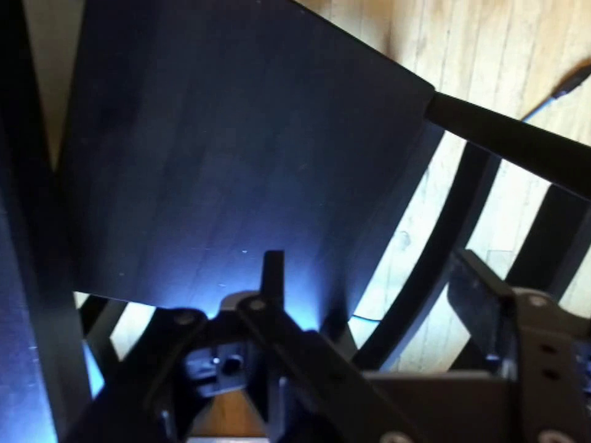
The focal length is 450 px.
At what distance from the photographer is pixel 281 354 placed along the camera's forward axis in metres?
0.10

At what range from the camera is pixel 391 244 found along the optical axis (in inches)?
46.56

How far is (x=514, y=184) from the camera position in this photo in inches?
44.58

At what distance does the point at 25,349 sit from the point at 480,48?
999mm

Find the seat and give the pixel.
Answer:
[236,147]

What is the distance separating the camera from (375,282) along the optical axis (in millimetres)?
1228

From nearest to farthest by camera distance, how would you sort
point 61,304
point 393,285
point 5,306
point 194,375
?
point 194,375
point 5,306
point 61,304
point 393,285

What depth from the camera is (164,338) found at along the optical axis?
107 mm

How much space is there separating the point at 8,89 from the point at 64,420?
11.29 inches

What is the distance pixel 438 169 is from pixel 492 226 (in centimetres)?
22.1

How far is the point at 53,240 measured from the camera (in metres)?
0.39

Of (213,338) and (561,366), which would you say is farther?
(213,338)

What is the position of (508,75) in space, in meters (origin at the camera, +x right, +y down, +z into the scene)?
(0.471, -0.324, 1.011)

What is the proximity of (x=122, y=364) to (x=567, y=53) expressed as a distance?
1164mm

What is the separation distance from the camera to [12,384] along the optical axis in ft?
1.22

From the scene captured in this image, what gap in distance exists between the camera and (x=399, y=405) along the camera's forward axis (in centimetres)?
8.9

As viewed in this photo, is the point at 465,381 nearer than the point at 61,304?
Yes

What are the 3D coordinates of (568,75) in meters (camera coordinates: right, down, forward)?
(0.605, -0.325, 1.015)
